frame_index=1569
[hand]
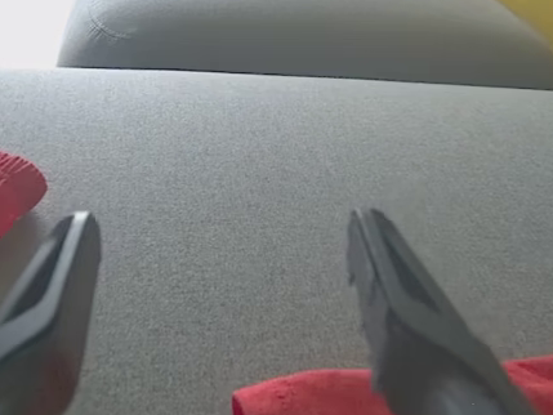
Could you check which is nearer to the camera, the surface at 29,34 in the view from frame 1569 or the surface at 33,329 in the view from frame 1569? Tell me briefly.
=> The surface at 33,329 in the view from frame 1569.
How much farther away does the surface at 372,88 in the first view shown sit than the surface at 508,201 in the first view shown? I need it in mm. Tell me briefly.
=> 101mm farther.
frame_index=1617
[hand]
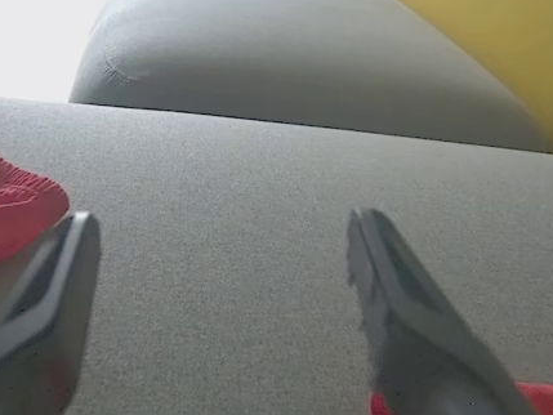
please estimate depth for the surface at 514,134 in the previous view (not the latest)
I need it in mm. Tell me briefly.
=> The depth is 416mm.
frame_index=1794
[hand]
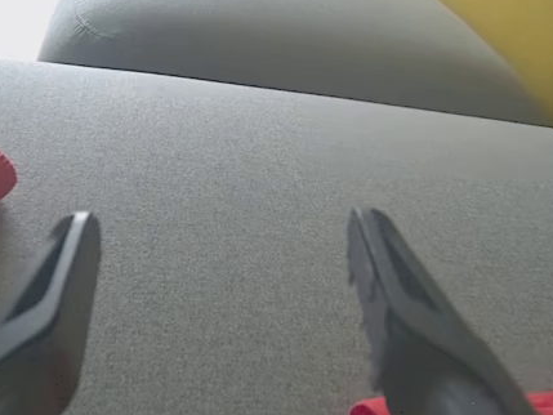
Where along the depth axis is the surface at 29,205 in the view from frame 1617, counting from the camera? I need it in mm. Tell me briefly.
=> 297mm or so.
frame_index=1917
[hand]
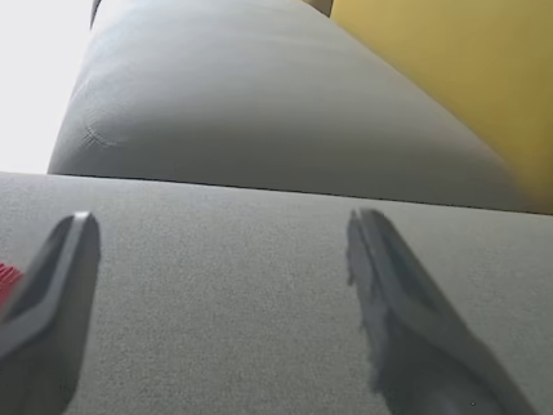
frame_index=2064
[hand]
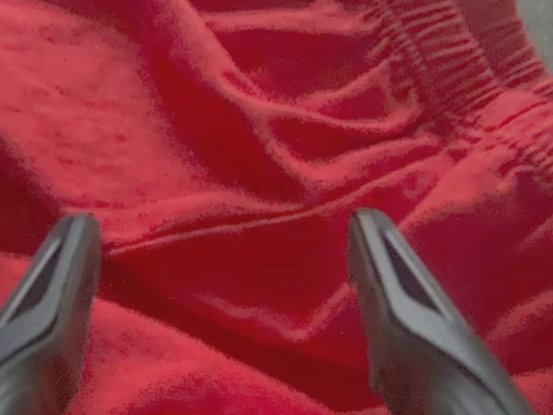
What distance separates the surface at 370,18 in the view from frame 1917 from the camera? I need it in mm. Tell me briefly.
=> Around 1344mm.
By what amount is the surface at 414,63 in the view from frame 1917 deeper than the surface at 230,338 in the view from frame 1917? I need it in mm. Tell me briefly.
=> Around 799mm deeper.
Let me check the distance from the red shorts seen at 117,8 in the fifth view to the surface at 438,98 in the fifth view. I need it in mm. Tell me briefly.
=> The distance is about 71mm.
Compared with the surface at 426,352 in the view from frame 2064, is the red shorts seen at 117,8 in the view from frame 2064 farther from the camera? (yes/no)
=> yes
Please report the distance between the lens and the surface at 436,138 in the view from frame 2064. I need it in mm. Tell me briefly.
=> Close to 126mm.
